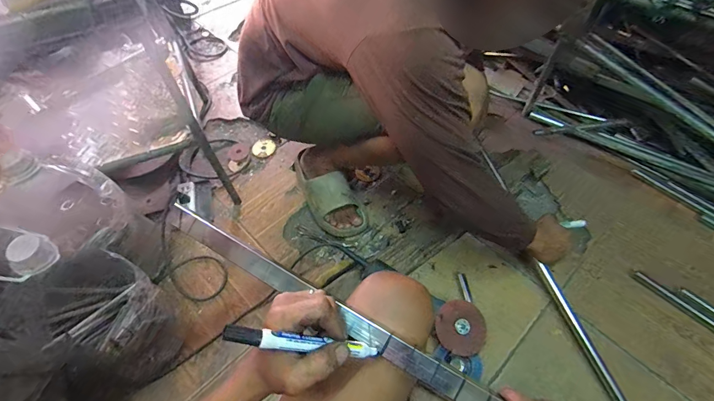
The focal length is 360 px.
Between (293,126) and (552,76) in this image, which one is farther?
(552,76)

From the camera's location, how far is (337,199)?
905mm

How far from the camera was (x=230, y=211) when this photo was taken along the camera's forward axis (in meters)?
0.95

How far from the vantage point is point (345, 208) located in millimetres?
910

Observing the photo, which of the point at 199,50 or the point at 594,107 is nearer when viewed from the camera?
the point at 594,107

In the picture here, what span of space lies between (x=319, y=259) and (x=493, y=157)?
23.50 inches

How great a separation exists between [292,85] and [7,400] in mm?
654

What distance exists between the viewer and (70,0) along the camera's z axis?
0.59 m

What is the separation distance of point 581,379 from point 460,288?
296mm

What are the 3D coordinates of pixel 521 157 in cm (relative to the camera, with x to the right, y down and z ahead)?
(45.6, -12.0, 100.4)

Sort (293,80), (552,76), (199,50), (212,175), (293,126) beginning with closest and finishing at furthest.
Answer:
(293,80) < (293,126) < (212,175) < (552,76) < (199,50)

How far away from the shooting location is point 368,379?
397 millimetres

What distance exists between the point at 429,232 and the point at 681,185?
702 mm

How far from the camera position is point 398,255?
84.8 centimetres

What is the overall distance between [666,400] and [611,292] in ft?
0.77

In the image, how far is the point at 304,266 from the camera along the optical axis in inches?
34.49

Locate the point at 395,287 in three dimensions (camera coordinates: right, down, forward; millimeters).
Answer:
(47, 107, 444)

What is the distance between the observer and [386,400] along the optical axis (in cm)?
41.2

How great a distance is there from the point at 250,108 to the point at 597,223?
92.7 cm

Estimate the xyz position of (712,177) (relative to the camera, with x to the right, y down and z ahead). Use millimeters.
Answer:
(943, -62, 962)

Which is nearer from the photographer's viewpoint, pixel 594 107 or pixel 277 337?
pixel 277 337

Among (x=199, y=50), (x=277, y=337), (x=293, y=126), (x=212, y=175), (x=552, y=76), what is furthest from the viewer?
(x=199, y=50)

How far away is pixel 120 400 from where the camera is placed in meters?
0.68
